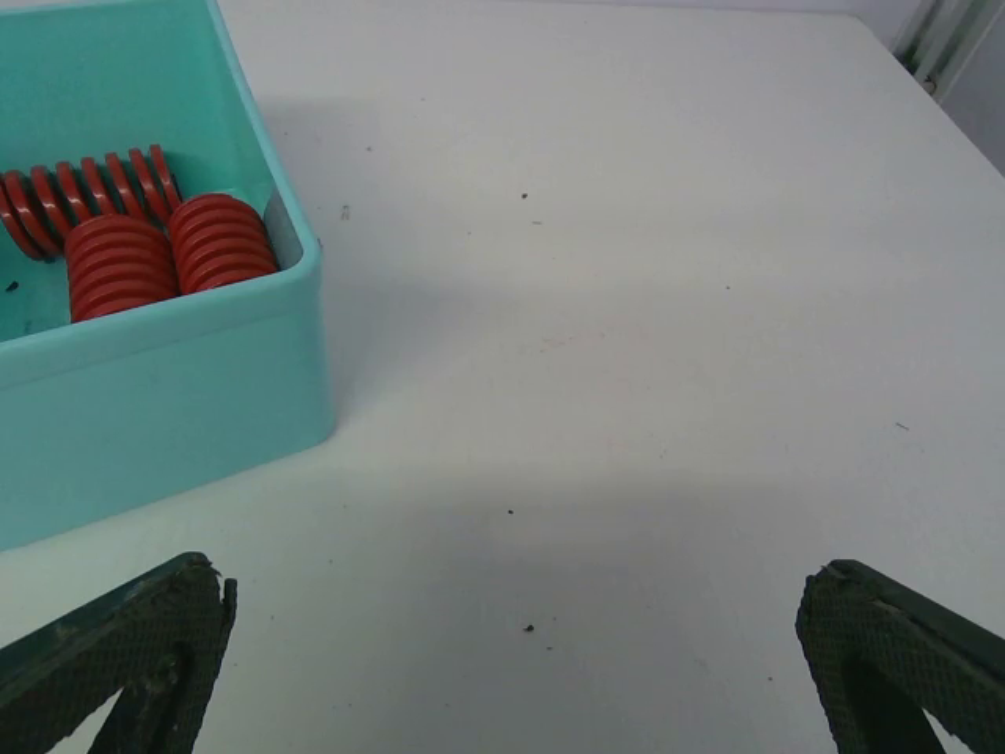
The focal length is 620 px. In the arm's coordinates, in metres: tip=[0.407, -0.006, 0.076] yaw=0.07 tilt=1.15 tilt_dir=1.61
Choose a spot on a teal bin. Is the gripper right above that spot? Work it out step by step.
Teal bin: pixel (159, 395)
Spot straight below the gripper: (491, 688)
Gap right in the picture ≈ -0.073 m
Gap up in the picture ≈ 0.046 m
Picture right, in the arm's axes = (cos(yaw), sin(yaw)) = (cos(0.07), sin(0.07)) = (0.998, 0.070)
Picture up, in the arm's axes = (-sin(yaw), cos(yaw)) = (-0.070, 0.998)
Move = gap right · picture right + gap up · picture up = -0.073 · (0.998, 0.070) + 0.046 · (-0.070, 0.998) = (-0.076, 0.041) m
Target = tip + move = (0.407, -0.006) + (-0.076, 0.041) = (0.331, 0.035) m
Distance to move = √((-0.076)² + 0.041²) = 0.086 m
Lined up (within 0.02 m)? 0.086 ≥ 0.02, so no
